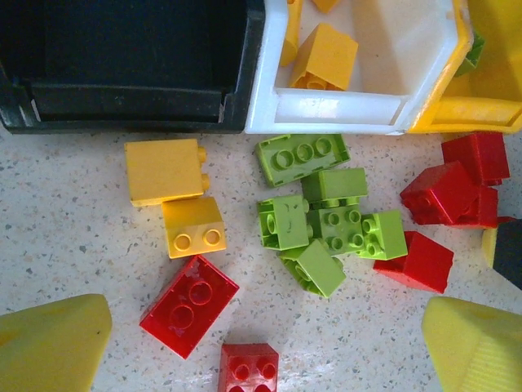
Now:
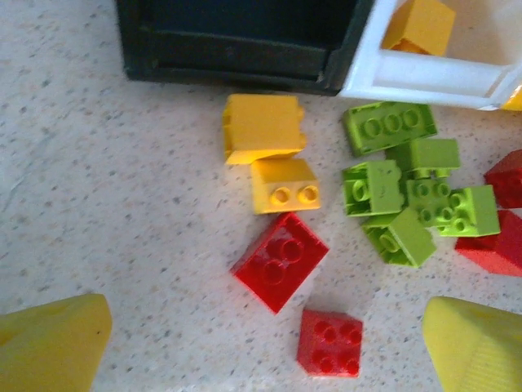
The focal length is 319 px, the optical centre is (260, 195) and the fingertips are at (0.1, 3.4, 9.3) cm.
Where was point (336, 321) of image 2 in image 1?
[250, 356]
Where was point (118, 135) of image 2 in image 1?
[13, 186]
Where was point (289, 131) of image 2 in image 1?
[190, 175]
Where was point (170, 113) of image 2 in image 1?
[71, 159]
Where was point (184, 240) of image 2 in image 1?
[93, 288]
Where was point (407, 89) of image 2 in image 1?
[311, 123]
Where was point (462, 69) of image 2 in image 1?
[364, 100]
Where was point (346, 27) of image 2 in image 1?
[237, 71]
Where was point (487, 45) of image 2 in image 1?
[389, 74]
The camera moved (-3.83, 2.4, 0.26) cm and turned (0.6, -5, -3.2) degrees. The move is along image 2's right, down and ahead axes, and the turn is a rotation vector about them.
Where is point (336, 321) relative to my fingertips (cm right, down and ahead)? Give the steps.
Same point in image 1: (250, 356)
Lens distortion: small
With the camera's turn undone = (250, 356) rotated by (-0.6, 5, 3.2) degrees = (269, 360)
Parallax in x = 269 - 336 = -67 px
Pixels from centre = 269 - 260 = 9 px
Depth = (focal length · move right - pixels from centre · move ahead) / parallax = (319 · (-3.83) - 9 · 0.26) / (-67) = (-1221.77 - 2.34) / (-67) = -1224.11 / (-67) = 18.3 cm
Right of the camera = (x - centre x) · depth / focal length = (336 - 260) · 18.3 / 319 = 4.4 cm
Down from the camera = (y - centre y) · depth / focal length = (321 - 195) · 18.3 / 319 = 7.2 cm
Offset = (right, down, depth) - fingertips = (4.4, 7.2, 18.3) - (0.1, 3.4, 9.3) = (4.3, 3.8, 9.0) cm
If I closed now, would that point be between the fingertips? no
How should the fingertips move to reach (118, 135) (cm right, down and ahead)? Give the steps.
Same point in image 1: (13, 186)
Lens distortion: small
With the camera's turn undone = (13, 186) rotated by (-0.6, 5, 3.2) degrees = (56, 178)
Parallax in x = 56 - 118 = -62 px
Pixels from centre = 56 - 260 = -204 px
Depth = (focal length · move right - pixels from centre · move ahead) / parallax = (319 · (-3.83) - (-204) · 0.26) / (-62) = (-1221.77 - (-53.04)) / (-62) = -1168.73 / (-62) = 18.9 cm
Right of the camera = (x - centre x) · depth / focal length = (118 - 260) · 18.9 / 319 = -8.4 cm
Down from the camera = (y - centre y) · depth / focal length = (135 - 195) · 18.9 / 319 = -3.6 cm
Offset = (right, down, depth) - fingertips = (-8.4, -3.6, 18.9) - (0.1, 3.4, 9.3) = (-8.5, -7.0, 9.6) cm
If I closed now, would that point be between the fingertips? no
